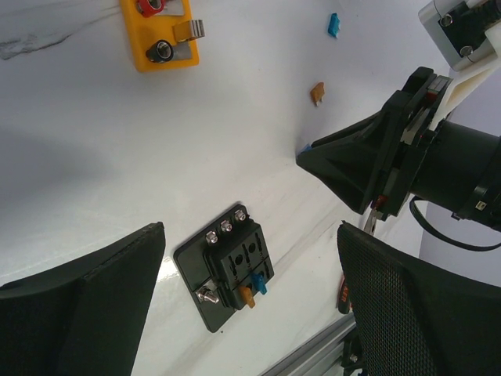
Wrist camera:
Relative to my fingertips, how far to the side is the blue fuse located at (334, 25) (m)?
Around 0.088 m to the right.
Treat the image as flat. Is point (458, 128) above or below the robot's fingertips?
In the image, point (458, 128) is above the robot's fingertips.
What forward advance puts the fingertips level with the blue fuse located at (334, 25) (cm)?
Approximately 22.8 cm.
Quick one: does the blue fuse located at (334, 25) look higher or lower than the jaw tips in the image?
In the image, the blue fuse located at (334, 25) appears higher than the jaw tips.
